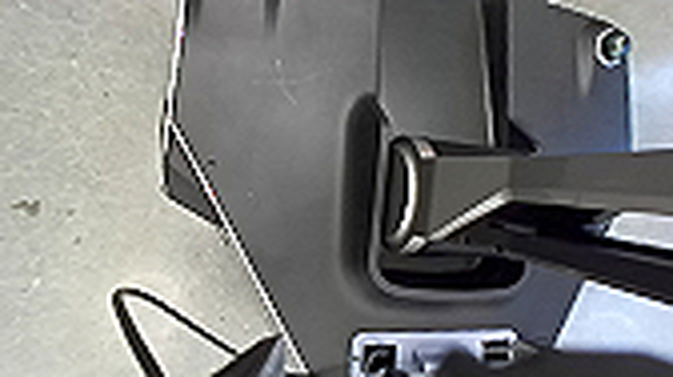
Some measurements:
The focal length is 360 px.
depth at the point at (370, 110) - 42.8 centimetres
the point at (86, 326) camera distance - 62.8 centimetres
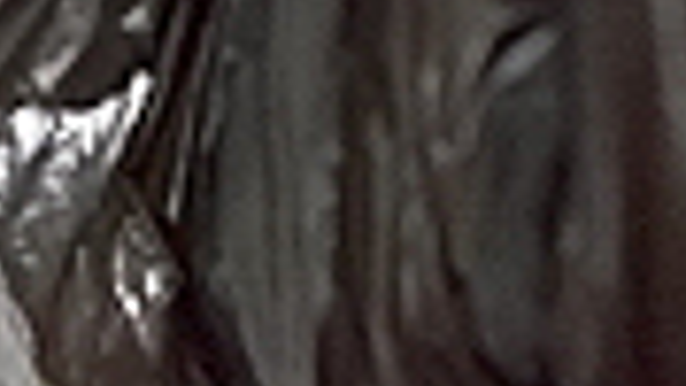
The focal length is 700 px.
depth at the point at (188, 119) - 14.0 centimetres
the point at (227, 343) camera distance - 13.6 centimetres
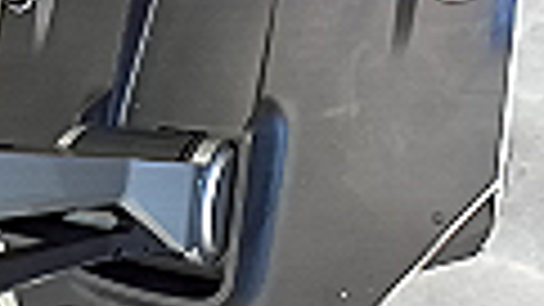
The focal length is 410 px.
depth at the point at (307, 227) - 39.2 centimetres
the point at (168, 218) camera distance - 30.9 centimetres
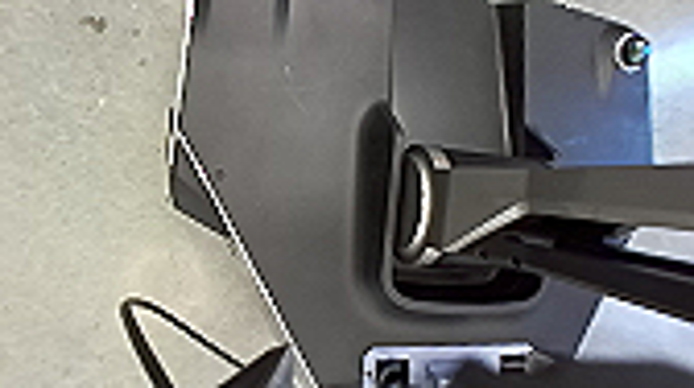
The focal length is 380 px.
depth at the point at (423, 134) - 47.8 centimetres
the point at (10, 51) camera distance - 60.9 centimetres
